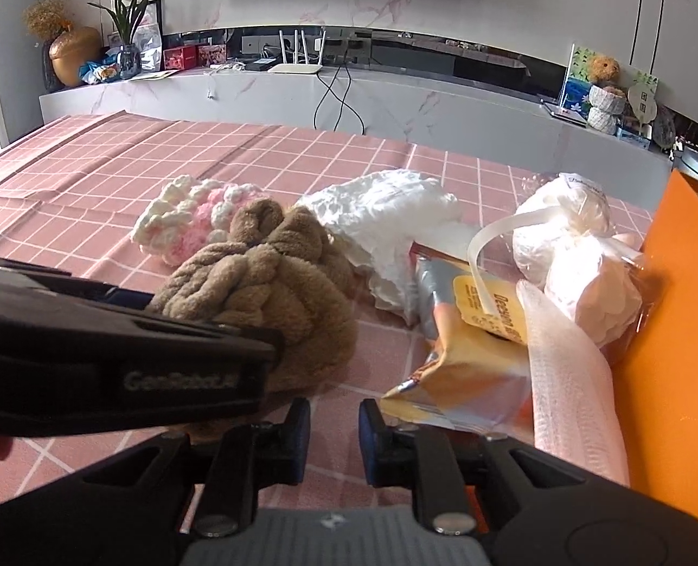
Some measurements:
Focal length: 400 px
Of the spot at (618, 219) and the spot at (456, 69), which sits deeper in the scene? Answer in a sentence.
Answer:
The more distant is the spot at (456, 69).
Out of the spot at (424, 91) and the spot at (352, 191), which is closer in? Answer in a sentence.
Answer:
Pretty sure it's the spot at (352, 191).
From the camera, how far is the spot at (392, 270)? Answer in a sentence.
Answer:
It's 228 mm away.
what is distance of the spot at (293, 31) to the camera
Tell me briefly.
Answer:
About 1481 mm.
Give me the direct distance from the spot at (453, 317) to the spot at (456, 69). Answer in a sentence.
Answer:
My estimate is 1581 mm.
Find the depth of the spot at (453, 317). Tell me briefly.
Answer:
172 mm.
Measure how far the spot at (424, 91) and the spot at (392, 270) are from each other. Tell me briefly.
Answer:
Roughly 1266 mm in a straight line.
